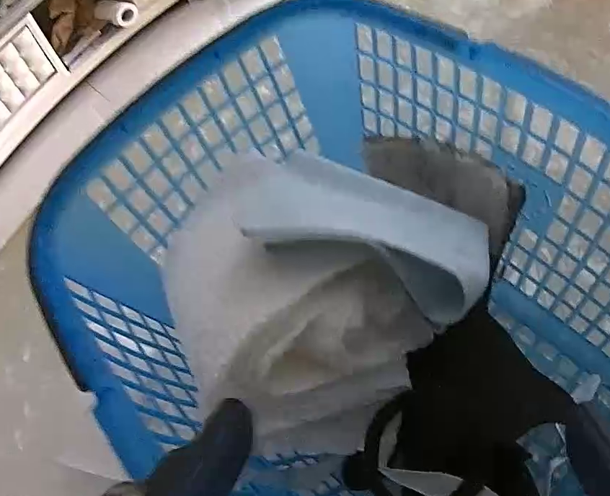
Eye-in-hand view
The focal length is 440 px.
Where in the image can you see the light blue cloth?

(370, 231)

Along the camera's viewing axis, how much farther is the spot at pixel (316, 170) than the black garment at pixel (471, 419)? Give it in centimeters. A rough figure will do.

It's 2 cm farther away.

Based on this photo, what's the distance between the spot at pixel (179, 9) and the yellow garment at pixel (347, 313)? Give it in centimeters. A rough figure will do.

I'd need a view that shows the yellow garment, and this one doesn't.

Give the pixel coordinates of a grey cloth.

(443, 174)

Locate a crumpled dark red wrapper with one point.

This photo doesn't show any crumpled dark red wrapper.

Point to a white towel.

(291, 332)

